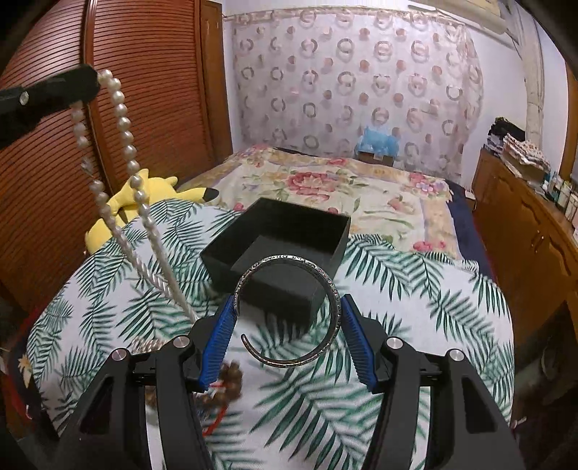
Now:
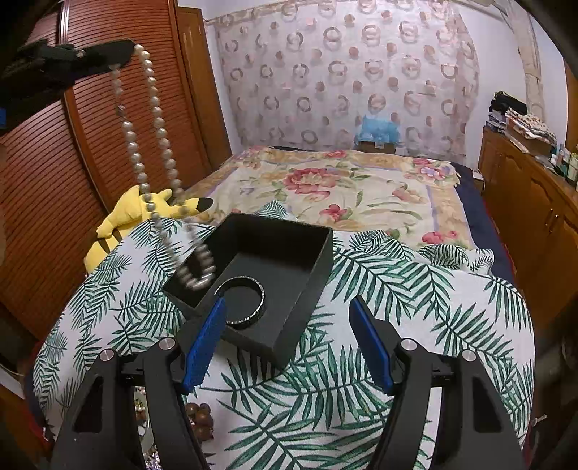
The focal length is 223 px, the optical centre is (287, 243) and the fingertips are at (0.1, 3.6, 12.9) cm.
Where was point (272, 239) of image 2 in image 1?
[296, 224]
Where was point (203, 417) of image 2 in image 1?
[234, 372]
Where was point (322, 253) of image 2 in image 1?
[342, 237]
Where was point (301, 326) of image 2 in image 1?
[322, 295]
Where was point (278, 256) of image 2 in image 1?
[299, 240]
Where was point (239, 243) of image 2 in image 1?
[262, 227]
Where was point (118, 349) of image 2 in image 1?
[136, 316]
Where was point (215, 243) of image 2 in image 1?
[245, 221]
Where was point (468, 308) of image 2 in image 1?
[455, 293]
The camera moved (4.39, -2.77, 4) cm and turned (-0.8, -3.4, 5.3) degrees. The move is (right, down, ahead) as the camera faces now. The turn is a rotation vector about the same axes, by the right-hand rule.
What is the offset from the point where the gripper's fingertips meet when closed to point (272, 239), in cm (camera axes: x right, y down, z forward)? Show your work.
In image 1: (296, 224)
Lens distortion: small
Corrected for the turn = (296, 224) rotated by (0.8, 3.4, -5.3) degrees = (307, 219)
Shift in x = 307 - 272 = 35 px
Pixels from centre = 307 - 287 = 20 px
Depth = (focal length · move right - pixels from centre · move ahead) / shift = (223 · 4.39 - 20 · 4) / 35 = (978.97 - 80) / 35 = 898.97 / 35 = 25.7 cm
Right of the camera = (x - centre x) · depth / focal length = (272 - 287) · 25.7 / 223 = -1.7 cm
Down from the camera = (y - centre y) · depth / focal length = (239 - 243) · 25.7 / 223 = -0.5 cm
Offset = (right, down, depth) - fingertips = (-1.7, -0.5, 25.7) - (0.1, 3.6, 12.9) = (-1.8, -4.1, 12.8) cm
Between the fingers? no
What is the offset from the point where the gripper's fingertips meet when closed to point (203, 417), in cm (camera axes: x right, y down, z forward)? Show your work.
In image 1: (234, 372)
Lens distortion: too large to triangulate
Depth by eye ≈ 13.1 cm
Right of the camera ≈ -6.9 cm
Down from the camera ≈ 14.2 cm
Offset = (right, down, depth) - fingertips = (-6.9, 14.2, 13.1) - (0.1, 3.6, 12.9) = (-7.0, 10.6, 0.2) cm
Between the fingers? no
